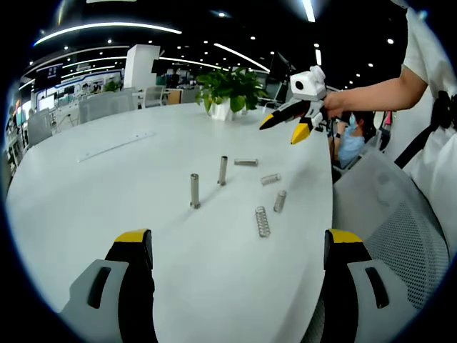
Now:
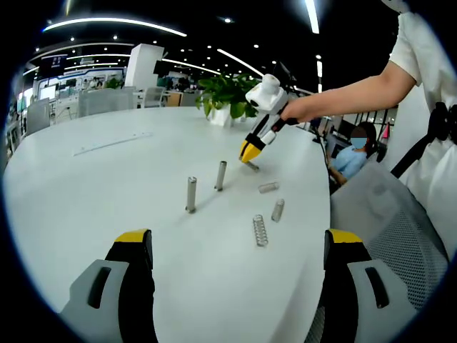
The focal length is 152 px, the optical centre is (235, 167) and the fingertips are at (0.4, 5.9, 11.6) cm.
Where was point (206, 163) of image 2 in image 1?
[208, 158]
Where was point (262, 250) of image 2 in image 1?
[265, 241]
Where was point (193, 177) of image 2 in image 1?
[196, 174]
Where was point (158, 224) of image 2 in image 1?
[161, 222]
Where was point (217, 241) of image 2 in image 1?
[220, 234]
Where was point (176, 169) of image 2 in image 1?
[178, 167]
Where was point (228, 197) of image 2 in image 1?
[230, 191]
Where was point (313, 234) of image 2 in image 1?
[316, 223]
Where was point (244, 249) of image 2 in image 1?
[247, 242]
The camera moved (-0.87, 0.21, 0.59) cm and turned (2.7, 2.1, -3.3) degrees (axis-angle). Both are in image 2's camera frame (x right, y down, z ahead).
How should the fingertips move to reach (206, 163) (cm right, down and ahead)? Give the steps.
Same point in image 1: (208, 158)
Lens distortion: small
With the camera's turn undone = (208, 158) rotated by (-2.7, -2.1, 3.3) degrees = (203, 163)
Parallax in x = 203 − 206 = -3 px, too small to triangulate
Depth ≈ 36.2 cm
Right of the camera ≈ -7.0 cm
Down from the camera ≈ -0.8 cm
From the fingertips = (right, down, depth) − fingertips = (-7.0, -0.8, 36.2) − (0.4, 5.9, 11.6) = (-7.4, -6.7, 24.6) cm
If I closed now, would that point be between the fingertips? no
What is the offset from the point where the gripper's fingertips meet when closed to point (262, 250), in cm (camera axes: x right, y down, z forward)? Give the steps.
Same point in image 1: (265, 241)
Lens distortion: too large to triangulate
Depth ≈ 18.0 cm
Right of the camera ≈ 3.7 cm
Down from the camera ≈ 11.1 cm
From the fingertips = (right, down, depth) − fingertips = (3.7, 11.1, 18.0) − (0.4, 5.9, 11.6) = (3.3, 5.2, 6.4) cm
If I closed now, would that point be between the fingertips? no
